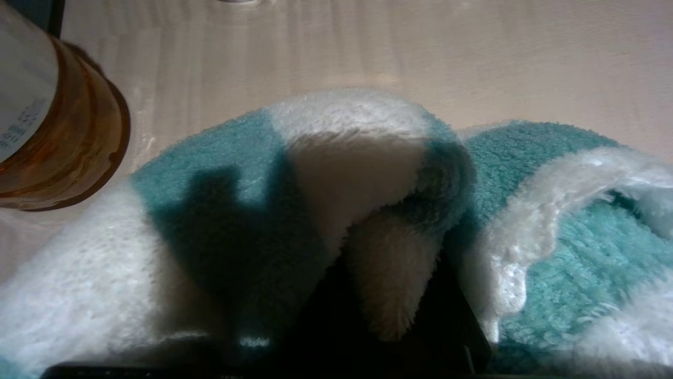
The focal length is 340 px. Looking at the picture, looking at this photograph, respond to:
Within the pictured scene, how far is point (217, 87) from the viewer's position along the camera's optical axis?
12.3cm

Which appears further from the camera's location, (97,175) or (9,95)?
(97,175)

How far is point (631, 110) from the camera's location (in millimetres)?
112

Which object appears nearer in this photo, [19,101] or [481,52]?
[19,101]

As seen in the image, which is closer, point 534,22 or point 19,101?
point 19,101

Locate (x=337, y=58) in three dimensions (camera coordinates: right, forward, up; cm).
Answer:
(0.0, 12.2, 4.9)

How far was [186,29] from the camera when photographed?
0.421 ft

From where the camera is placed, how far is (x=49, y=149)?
10.4cm

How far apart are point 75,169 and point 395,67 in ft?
0.37

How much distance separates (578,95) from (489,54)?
3.2 cm

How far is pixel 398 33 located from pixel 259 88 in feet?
0.17

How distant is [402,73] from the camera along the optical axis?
0.12 metres

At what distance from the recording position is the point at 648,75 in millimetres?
114

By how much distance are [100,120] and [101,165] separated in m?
0.01

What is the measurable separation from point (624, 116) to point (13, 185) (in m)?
0.20

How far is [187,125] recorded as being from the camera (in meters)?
0.12

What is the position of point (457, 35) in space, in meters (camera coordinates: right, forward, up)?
(0.043, 0.121, 0.057)

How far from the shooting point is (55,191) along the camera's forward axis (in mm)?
113

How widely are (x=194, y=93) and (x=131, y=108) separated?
0.079ft

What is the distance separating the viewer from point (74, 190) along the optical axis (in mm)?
116

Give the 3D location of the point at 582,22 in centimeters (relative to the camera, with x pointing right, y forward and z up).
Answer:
(8.6, 11.9, 6.0)
